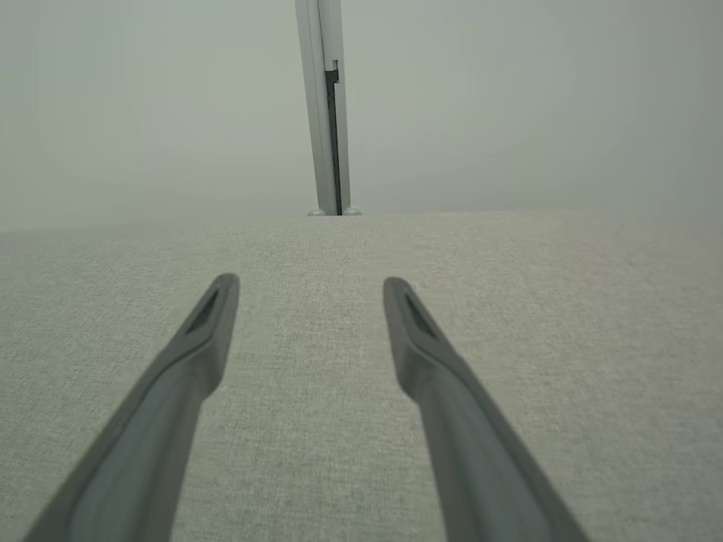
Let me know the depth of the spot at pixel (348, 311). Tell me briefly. Close to 26.5 cm.
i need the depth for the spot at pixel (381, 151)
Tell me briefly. Its depth is about 66.5 cm.
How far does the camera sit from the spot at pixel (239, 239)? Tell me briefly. The depth is 37.9 cm.
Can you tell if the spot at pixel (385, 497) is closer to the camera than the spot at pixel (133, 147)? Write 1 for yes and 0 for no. 1
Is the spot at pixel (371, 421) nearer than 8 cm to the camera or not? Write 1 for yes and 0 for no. 0
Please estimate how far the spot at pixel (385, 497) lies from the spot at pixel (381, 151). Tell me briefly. It comes to 59.1 cm.
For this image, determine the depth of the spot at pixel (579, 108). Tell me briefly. Depth: 60.8 cm.
